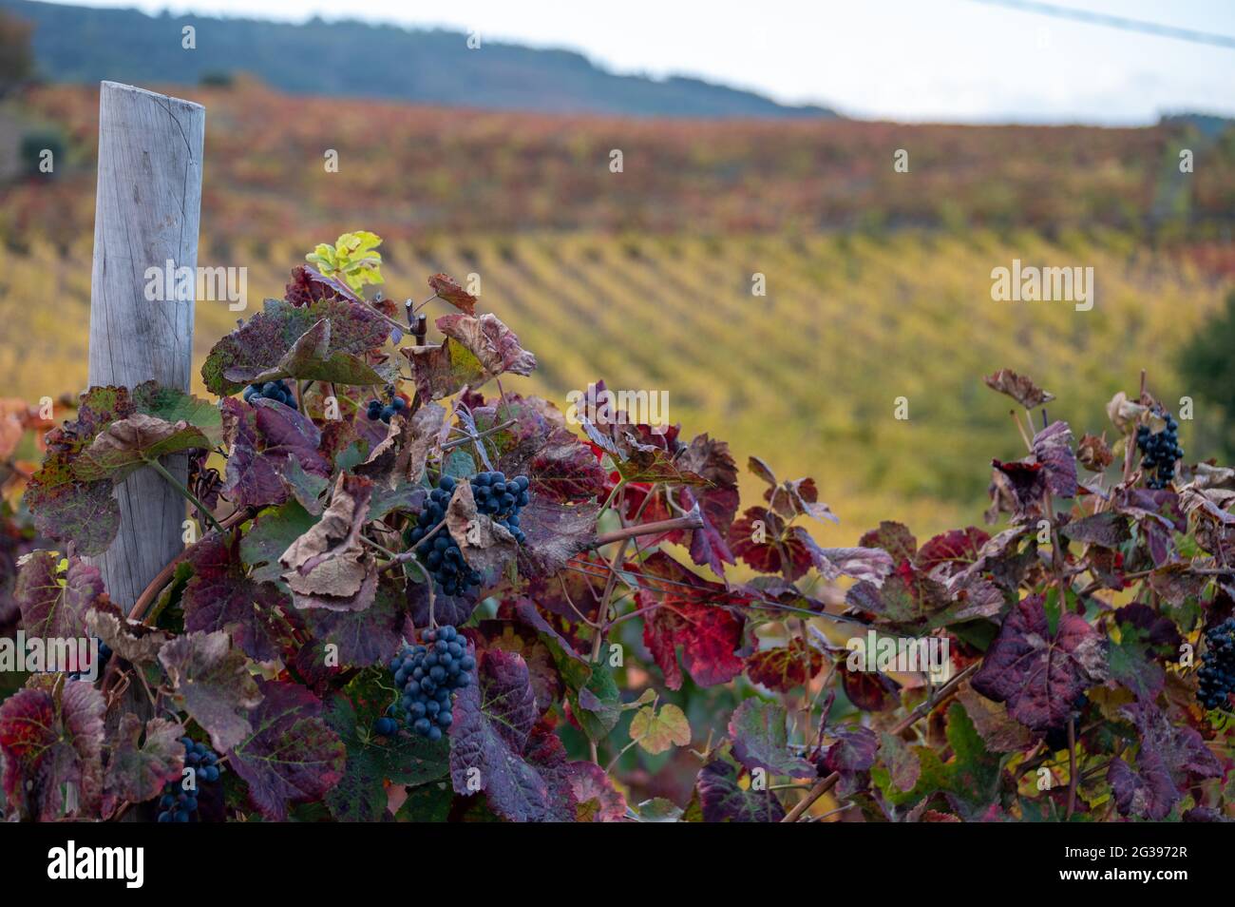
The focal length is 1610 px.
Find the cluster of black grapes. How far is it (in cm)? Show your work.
Pixel: (446, 545)
Opposite edges: (427, 568), (518, 476)
Apparent size = sqrt((518 - 427)^2 + (568 - 476)^2) = 129 px
True size ≈ 9.5 cm
Distance from the camera = focal length * true size / apparent size = 1610 * 9.5 / 129 = 118.6 cm
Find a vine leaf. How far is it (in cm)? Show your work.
Pixel: (297, 347)
Opposite edges: (204, 362), (387, 333)
Apparent size = sqrt((387 - 204)^2 + (362 - 333)^2) = 185 px
True size ≈ 14.4 cm
Distance from the camera = focal length * true size / apparent size = 1610 * 14.4 / 185 = 125.3 cm
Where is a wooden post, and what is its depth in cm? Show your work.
Pixel: (123, 308)
Opposite edges: (127, 605), (146, 93)
Apparent size = sqrt((146 - 127)^2 + (605 - 93)^2) = 512 px
True size ≈ 40.7 cm
Distance from the camera = focal length * true size / apparent size = 1610 * 40.7 / 512 = 128.0 cm
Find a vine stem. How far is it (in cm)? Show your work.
Pixel: (894, 732)
Opposite edges: (781, 820), (976, 665)
Apparent size = sqrt((976 - 781)^2 + (820 - 665)^2) = 249 px
True size ≈ 22.3 cm
Distance from the camera = focal length * true size / apparent size = 1610 * 22.3 / 249 = 144.2 cm
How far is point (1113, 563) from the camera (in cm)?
147.4
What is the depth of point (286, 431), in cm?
123.5
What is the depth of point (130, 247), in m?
1.277
